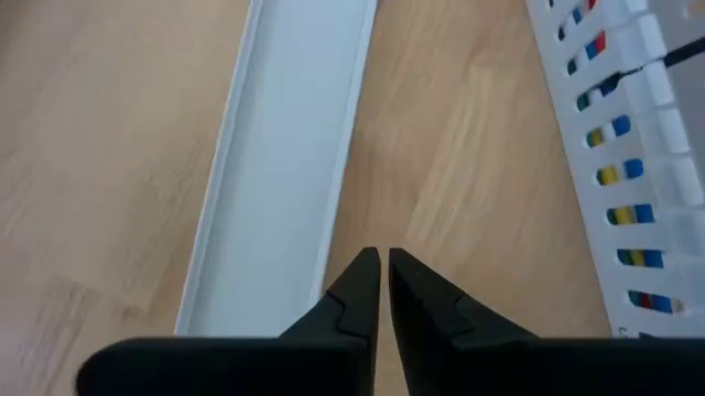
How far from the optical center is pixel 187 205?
14.6 centimetres

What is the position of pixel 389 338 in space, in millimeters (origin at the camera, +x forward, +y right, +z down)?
(137, 13, 53)

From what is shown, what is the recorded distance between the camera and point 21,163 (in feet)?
0.494

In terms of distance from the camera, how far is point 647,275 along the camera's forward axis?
0.363 ft

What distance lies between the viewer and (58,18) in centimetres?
15.8

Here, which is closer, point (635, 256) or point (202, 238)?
point (635, 256)

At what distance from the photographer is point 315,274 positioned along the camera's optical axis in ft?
0.455

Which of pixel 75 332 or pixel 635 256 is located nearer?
pixel 635 256

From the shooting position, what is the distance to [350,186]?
14.4cm

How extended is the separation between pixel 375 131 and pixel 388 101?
0.014 metres

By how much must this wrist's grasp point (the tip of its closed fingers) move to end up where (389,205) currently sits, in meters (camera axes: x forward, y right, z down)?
(0.033, 0.004, -0.017)

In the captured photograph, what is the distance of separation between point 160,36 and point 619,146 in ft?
0.602

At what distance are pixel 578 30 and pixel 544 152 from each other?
1.76 inches

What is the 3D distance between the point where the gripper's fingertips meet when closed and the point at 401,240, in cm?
3.3

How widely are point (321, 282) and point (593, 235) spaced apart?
0.105m

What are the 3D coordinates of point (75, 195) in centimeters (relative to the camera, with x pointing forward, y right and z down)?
(14.8, -11.7, -0.2)

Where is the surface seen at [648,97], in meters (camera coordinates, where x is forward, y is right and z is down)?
(0.100, 0.083, -0.030)

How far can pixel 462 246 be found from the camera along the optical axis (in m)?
0.140

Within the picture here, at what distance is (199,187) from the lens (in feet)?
0.481

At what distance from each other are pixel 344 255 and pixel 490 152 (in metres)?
0.072

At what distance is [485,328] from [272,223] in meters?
0.099

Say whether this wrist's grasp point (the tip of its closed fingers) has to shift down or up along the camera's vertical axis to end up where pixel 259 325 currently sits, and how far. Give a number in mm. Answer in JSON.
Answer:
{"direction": "down", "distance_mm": 29}

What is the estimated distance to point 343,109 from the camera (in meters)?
0.147

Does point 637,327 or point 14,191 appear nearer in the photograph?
point 637,327

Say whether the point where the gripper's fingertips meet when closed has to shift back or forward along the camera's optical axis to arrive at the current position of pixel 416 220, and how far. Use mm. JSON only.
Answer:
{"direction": "forward", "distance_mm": 32}
